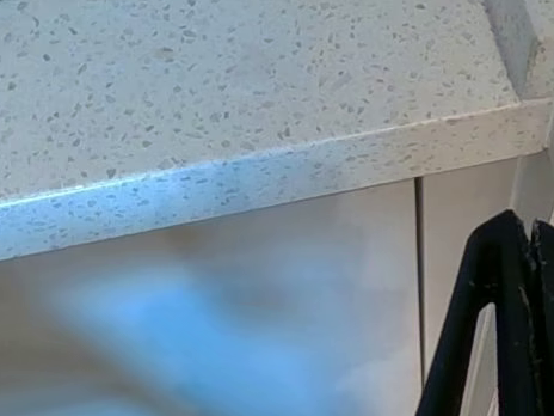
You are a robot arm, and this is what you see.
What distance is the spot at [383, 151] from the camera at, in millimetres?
302 millimetres

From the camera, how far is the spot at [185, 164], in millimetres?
301 millimetres

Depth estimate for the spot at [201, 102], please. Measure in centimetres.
31.3 centimetres

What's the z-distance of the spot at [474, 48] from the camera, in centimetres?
30.4 centimetres

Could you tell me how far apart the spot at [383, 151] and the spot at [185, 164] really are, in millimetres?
75 millimetres

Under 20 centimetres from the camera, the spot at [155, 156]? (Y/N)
N

